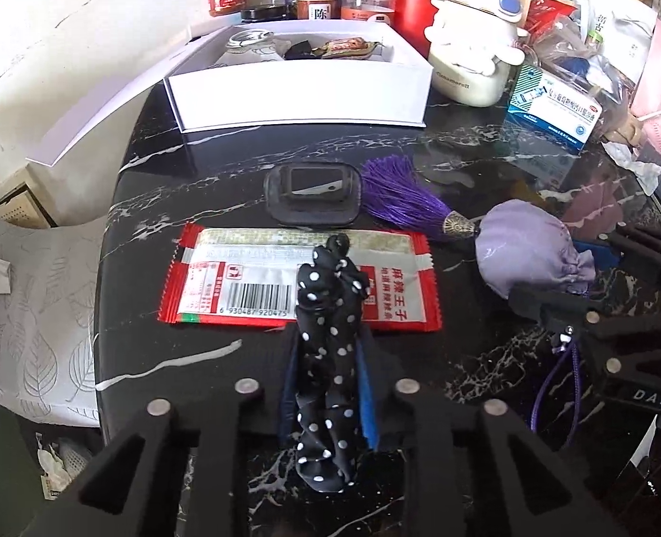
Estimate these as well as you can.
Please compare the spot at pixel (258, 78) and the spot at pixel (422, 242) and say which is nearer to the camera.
The spot at pixel (422, 242).
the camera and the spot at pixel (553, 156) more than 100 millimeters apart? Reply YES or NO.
YES.
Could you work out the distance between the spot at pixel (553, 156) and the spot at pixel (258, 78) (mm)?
308 millimeters.
